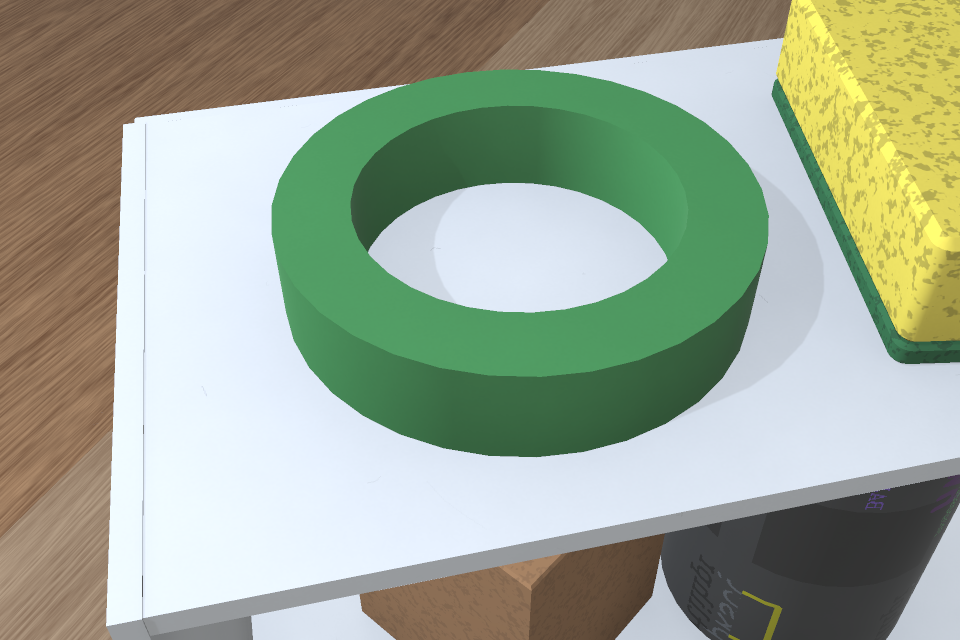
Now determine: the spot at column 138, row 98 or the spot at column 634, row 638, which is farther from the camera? the spot at column 138, row 98
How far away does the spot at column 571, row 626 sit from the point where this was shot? about 0.318 meters
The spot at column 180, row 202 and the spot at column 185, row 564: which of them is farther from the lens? the spot at column 180, row 202
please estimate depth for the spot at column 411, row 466 about 0.211 meters
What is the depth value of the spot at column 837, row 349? about 0.235 meters
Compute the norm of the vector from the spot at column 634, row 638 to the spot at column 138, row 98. about 1.614 meters
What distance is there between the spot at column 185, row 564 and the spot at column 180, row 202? about 0.113 meters
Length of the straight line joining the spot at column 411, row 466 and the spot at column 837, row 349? about 0.100 meters
